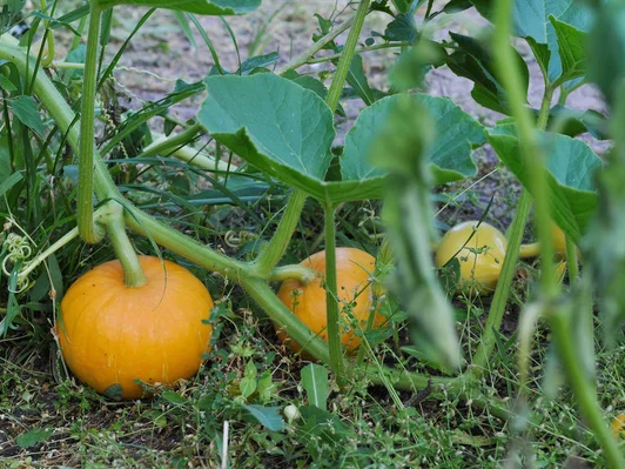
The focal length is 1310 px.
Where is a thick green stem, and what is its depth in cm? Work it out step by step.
Location: (513, 256)
Endpoints: (481, 374), (549, 89)
Size in pixels = sqrt((549 - 481)^2 + (374 - 89)^2) = 293 px
Actual size: about 33.4 cm
Depth = focal length * actual size / size in pixels = 1310 * 33.4 / 293 = 149.3 cm
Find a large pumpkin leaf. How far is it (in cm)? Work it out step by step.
Location: (310, 134)
Endpoints: (197, 115), (470, 158)
Size in pixels = sqrt((470 - 197)^2 + (158 - 115)^2) = 276 px
Actual size: about 29.3 cm
Depth = focal length * actual size / size in pixels = 1310 * 29.3 / 276 = 139.1 cm
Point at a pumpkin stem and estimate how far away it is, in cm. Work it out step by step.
Location: (123, 247)
Endpoints: (111, 207), (138, 286)
Size in pixels = sqrt((138 - 111)^2 + (286 - 207)^2) = 83 px
Actual size: about 9.8 cm
Depth = focal length * actual size / size in pixels = 1310 * 9.8 / 83 = 154.7 cm
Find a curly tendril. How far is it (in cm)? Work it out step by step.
Location: (17, 255)
Endpoints: (15, 234), (20, 290)
Size in pixels = sqrt((20 - 15)^2 + (290 - 234)^2) = 56 px
Actual size: about 6.7 cm
Depth = focal length * actual size / size in pixels = 1310 * 6.7 / 56 = 156.7 cm
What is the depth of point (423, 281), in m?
0.889
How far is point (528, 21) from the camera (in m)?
1.538
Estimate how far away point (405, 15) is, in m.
1.602
